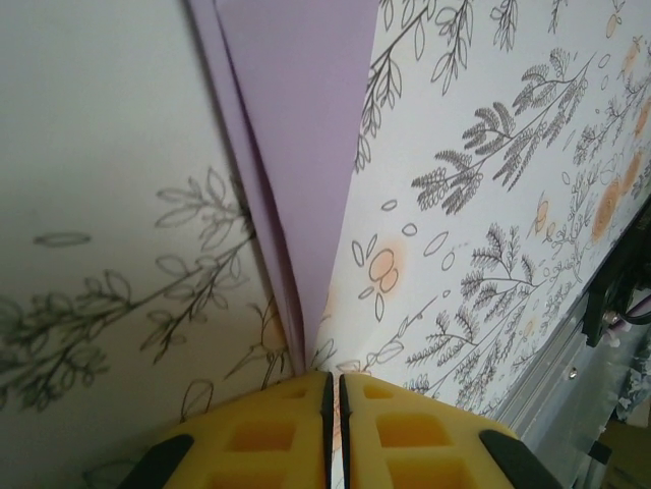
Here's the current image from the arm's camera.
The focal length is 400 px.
what depth is the pale lilac paper plane at
Use mm.
62

Need to align with the pale lilac paper plane: what's my horizontal and vertical correction? Use mm. Positive means right and down.
[-8, -71]

